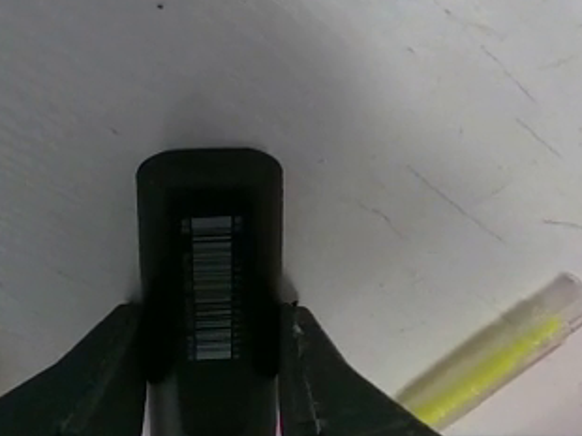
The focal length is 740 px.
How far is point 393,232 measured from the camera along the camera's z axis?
0.140 m

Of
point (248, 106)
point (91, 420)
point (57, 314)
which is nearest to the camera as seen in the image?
point (91, 420)

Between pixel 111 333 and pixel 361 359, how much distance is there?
0.197 feet

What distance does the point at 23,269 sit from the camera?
13.5 centimetres

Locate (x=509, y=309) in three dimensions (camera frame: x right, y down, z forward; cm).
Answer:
(4.6, 1.9, 15.7)

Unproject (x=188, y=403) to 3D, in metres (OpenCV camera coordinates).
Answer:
(-0.020, 0.036, 0.140)

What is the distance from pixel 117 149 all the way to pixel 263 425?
65 mm

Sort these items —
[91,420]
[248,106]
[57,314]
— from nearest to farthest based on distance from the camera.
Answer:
1. [91,420]
2. [248,106]
3. [57,314]

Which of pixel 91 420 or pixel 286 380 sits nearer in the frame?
pixel 91 420

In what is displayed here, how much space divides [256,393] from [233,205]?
0.042m

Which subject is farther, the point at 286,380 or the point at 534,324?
the point at 534,324

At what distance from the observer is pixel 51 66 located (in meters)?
0.111

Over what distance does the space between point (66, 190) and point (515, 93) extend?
0.253ft

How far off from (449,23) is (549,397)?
0.103 meters

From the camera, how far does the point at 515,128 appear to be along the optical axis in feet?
0.424

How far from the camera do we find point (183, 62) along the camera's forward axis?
4.48 inches

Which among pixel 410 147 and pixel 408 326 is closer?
pixel 410 147

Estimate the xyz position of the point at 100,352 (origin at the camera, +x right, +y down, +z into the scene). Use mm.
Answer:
(-31, 22, 116)

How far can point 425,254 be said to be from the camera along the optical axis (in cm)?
14.5

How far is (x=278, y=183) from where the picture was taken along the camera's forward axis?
12.5 centimetres

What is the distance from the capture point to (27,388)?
9.7 cm

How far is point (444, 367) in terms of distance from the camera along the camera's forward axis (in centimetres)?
16.6

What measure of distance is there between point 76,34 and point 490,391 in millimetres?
122
